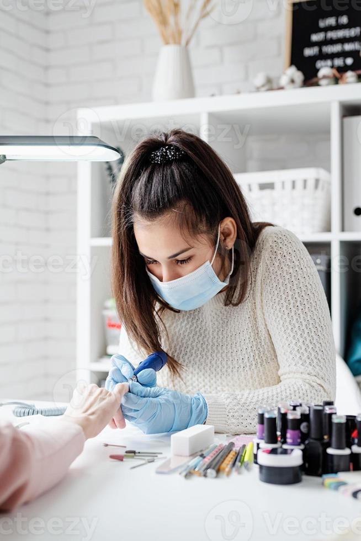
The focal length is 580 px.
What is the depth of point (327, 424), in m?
0.779
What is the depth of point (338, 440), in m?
0.758
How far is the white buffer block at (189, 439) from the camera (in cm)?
86.4
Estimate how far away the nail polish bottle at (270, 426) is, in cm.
78.6
